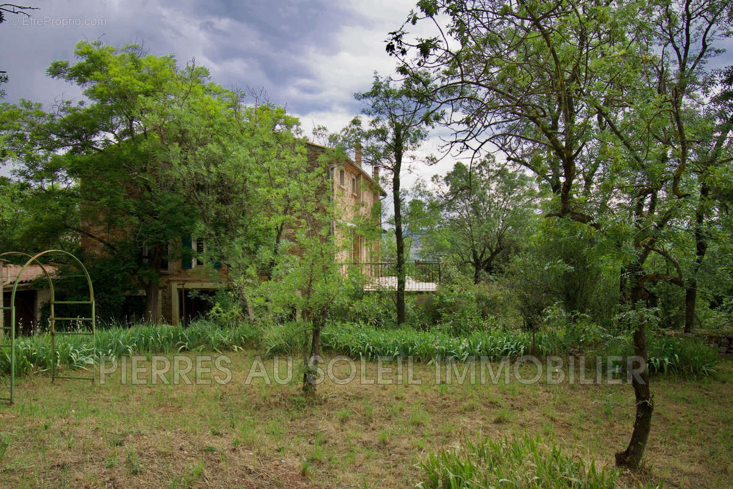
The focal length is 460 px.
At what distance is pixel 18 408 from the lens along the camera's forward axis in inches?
228

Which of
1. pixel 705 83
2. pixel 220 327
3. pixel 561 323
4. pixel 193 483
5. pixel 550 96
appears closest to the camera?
pixel 193 483

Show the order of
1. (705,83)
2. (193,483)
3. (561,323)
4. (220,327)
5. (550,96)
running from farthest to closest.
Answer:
(220,327)
(705,83)
(550,96)
(561,323)
(193,483)

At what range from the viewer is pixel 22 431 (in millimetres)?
4746

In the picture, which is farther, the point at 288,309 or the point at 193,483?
the point at 288,309

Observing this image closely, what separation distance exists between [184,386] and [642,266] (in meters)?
6.33

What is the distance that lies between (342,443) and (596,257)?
3114mm

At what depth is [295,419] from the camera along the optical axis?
18.3 feet

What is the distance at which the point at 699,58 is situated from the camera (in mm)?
8070

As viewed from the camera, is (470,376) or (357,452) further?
(470,376)

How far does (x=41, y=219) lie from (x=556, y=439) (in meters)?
16.0

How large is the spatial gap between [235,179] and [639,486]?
10.5m

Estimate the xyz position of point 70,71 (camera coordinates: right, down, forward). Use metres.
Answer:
(-9.69, -5.67, 15.07)

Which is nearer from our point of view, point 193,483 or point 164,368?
point 193,483

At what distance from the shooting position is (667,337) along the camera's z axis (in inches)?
316

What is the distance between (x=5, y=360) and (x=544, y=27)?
9143mm

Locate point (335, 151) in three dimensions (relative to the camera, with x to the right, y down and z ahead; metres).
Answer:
(-0.58, -1.75, 8.66)

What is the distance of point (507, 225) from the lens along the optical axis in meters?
19.2

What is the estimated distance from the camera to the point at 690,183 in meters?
4.12

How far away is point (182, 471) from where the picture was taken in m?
3.94

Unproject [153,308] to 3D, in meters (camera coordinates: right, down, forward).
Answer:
(-7.32, 2.21, 15.78)

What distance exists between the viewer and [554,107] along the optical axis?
7652mm

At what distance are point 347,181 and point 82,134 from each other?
30.5 feet
